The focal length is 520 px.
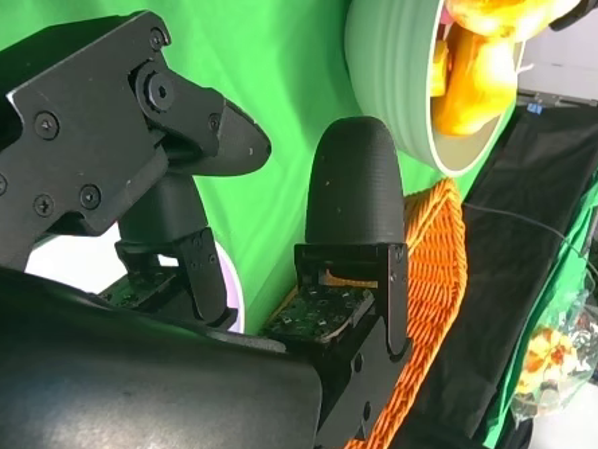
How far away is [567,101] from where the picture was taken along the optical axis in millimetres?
1199

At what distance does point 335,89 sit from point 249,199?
0.381 feet

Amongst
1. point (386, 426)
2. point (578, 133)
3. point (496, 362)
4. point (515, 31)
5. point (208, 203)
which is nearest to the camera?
point (208, 203)

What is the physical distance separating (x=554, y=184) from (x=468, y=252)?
234 mm

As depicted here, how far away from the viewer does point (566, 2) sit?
14.86 inches

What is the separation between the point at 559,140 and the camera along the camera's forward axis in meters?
1.14

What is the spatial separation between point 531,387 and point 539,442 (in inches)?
36.98

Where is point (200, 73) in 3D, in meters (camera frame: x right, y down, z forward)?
(-0.053, -0.082, 0.293)

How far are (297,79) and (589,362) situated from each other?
0.90 metres

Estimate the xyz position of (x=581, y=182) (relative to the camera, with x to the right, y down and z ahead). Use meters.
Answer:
(0.591, -0.089, 1.060)

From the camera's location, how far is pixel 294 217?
0.40m

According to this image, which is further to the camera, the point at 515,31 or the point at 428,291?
the point at 428,291

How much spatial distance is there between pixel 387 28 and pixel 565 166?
911 mm

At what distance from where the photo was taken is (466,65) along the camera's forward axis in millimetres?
406

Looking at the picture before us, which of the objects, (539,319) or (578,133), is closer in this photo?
(539,319)

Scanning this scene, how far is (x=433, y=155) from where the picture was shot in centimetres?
37.0

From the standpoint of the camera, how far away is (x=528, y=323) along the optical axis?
97.0 centimetres

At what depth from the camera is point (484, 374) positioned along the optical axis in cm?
92.7

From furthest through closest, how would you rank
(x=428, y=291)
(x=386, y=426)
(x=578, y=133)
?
(x=578, y=133) > (x=428, y=291) > (x=386, y=426)

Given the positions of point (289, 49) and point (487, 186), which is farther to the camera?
point (487, 186)

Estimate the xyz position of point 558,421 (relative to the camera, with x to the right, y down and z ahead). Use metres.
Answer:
(0.914, 0.694, 1.742)

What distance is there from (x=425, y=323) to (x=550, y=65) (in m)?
2.54

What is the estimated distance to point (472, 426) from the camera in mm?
881
